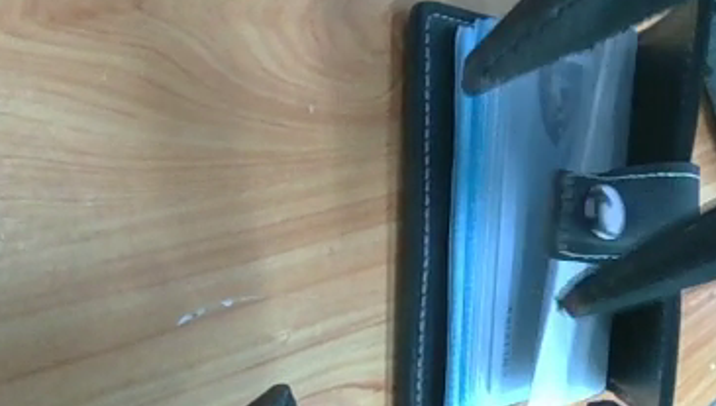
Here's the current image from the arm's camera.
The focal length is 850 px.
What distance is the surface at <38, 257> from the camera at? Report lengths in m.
about 0.138 m
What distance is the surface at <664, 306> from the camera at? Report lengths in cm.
about 19.5 cm
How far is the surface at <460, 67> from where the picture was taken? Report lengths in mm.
about 197 mm
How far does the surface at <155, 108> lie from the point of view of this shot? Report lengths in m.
about 0.152 m
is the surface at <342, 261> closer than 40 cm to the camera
yes
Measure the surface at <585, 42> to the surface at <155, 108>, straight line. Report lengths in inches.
about 2.9 in
